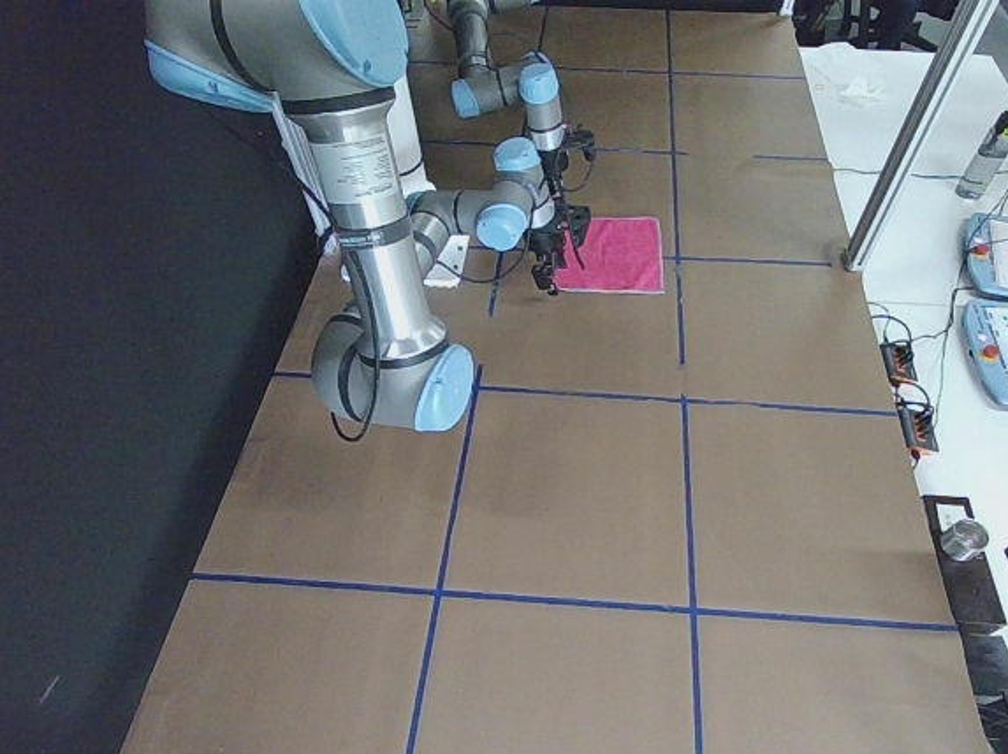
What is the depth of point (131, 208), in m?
0.94
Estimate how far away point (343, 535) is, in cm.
107.4
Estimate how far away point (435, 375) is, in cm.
80.6
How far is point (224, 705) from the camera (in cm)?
92.9
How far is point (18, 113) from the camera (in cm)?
72.3
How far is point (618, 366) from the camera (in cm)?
128.2
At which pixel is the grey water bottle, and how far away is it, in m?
(1001, 136), 1.616 m
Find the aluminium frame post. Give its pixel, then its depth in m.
(971, 27), 1.013 m
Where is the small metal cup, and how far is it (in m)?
(963, 540), 1.078 m
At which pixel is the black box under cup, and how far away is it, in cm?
(973, 598), 105.3 cm
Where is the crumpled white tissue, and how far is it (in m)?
(861, 88), 2.039 m
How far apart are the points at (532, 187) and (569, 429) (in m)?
0.43
